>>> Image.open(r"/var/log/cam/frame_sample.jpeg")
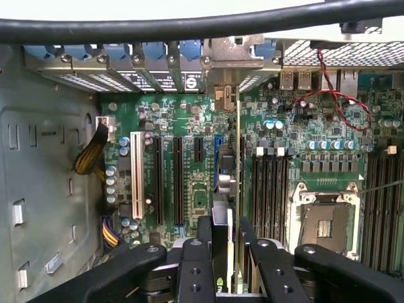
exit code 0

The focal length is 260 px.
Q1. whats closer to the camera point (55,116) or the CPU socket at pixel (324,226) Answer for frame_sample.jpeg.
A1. Looks like point (55,116).

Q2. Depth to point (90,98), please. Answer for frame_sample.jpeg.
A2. It's about 25.1 centimetres away.

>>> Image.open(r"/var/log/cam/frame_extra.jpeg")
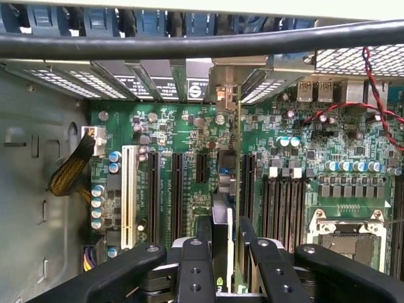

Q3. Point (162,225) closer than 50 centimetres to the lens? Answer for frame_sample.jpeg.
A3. Yes.

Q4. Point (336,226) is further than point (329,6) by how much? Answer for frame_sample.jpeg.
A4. Close to 19.4 centimetres.

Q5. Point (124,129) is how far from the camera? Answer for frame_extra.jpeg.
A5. 22.8 centimetres, roughly.

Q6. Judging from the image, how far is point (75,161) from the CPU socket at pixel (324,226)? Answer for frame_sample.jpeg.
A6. That's roughly 25.3 centimetres.

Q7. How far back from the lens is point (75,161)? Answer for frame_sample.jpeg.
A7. 20.0 centimetres, roughly.

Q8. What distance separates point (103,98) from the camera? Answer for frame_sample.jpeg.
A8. Depth: 26.2 centimetres.

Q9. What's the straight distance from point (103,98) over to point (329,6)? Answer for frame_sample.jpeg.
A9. It's about 22.5 centimetres.

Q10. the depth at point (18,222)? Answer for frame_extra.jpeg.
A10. Somewhere near 14.5 centimetres.

